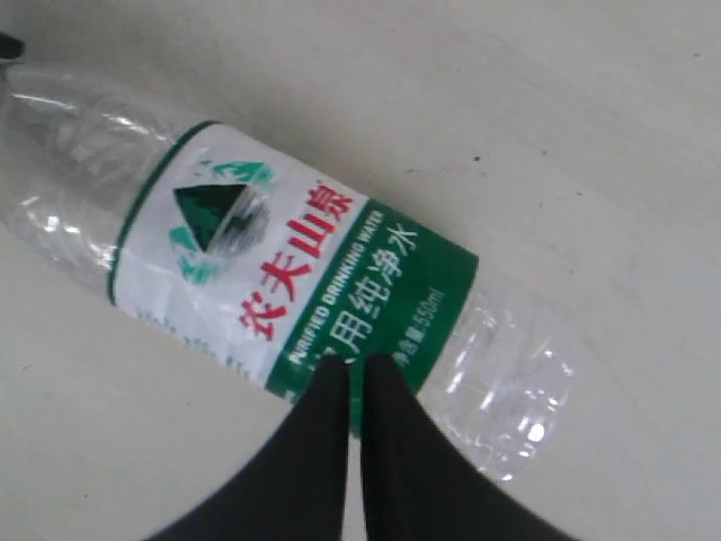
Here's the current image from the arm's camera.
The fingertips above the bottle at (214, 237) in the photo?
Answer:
No.
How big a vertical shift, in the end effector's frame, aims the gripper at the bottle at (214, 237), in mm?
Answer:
20 millimetres up.
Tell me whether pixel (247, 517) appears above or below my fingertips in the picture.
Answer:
Below.
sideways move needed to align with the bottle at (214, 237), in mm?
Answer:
40 millimetres to the left.
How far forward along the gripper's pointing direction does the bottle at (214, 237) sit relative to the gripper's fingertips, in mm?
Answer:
~47 millimetres.
